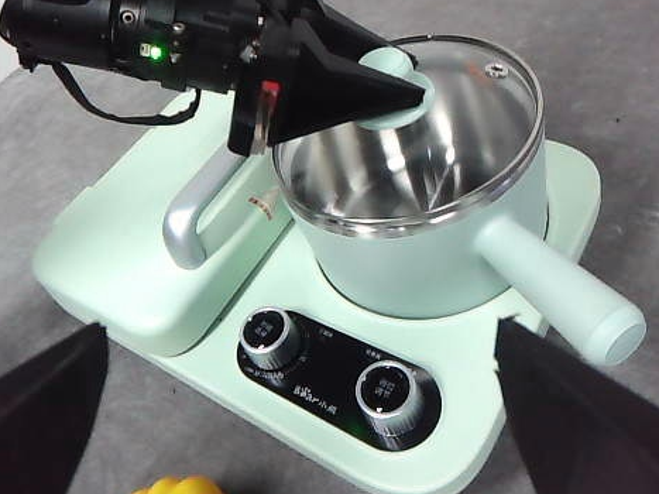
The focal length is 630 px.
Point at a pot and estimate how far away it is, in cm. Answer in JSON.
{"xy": [397, 226], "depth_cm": 31.8}
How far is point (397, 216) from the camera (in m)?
0.342
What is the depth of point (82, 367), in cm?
11.0
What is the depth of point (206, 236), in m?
0.411
